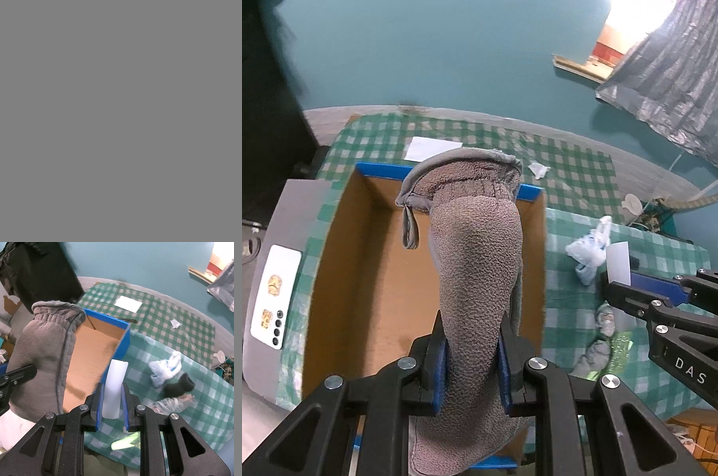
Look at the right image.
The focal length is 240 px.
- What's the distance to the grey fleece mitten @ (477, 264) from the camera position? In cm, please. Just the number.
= 10.3
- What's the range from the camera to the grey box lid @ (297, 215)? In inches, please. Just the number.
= 12.7
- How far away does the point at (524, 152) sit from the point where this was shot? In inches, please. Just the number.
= 34.0
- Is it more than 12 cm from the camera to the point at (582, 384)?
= No
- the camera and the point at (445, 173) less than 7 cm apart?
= No
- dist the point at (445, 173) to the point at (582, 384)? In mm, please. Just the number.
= 115
